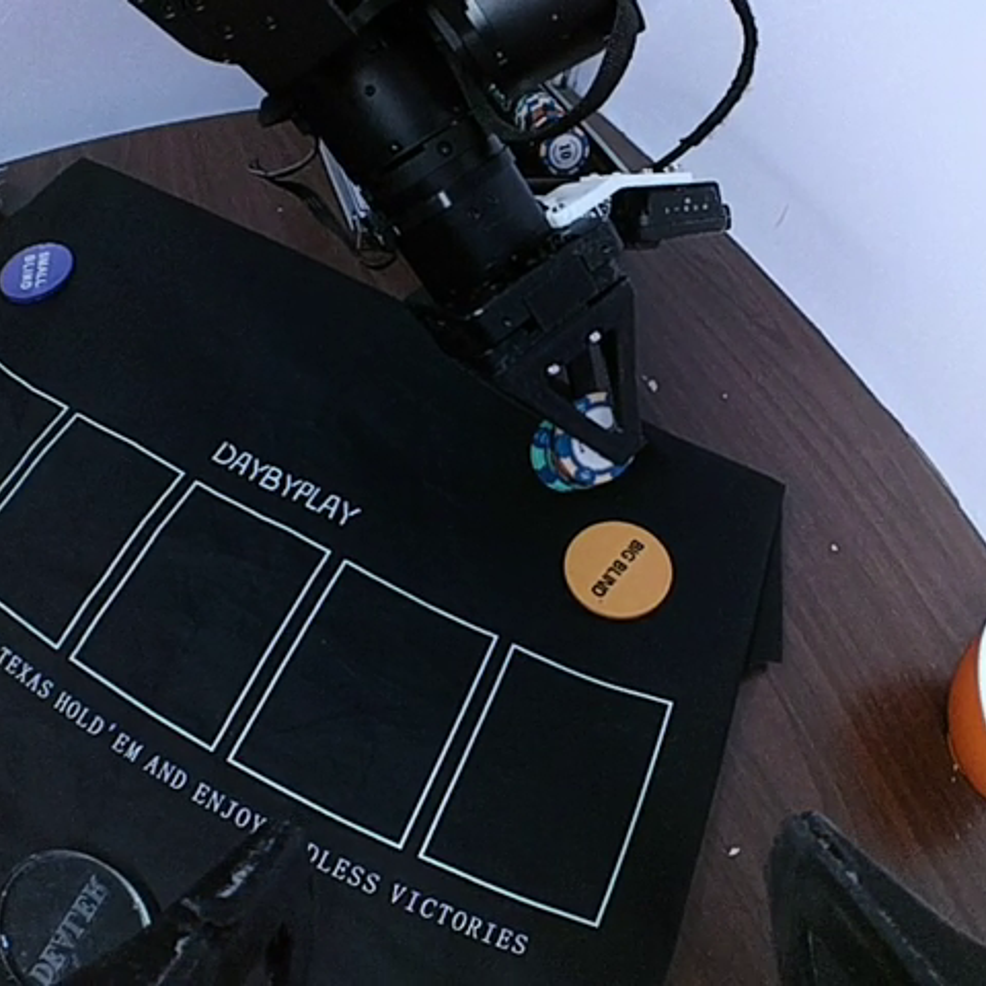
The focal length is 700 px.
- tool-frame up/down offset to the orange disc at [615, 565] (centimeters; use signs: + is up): -6.8
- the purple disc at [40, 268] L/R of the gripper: left
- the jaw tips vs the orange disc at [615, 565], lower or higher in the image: lower
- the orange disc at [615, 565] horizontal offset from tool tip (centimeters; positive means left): -3.6
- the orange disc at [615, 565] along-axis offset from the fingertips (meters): 0.209
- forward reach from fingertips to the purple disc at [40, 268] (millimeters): 282
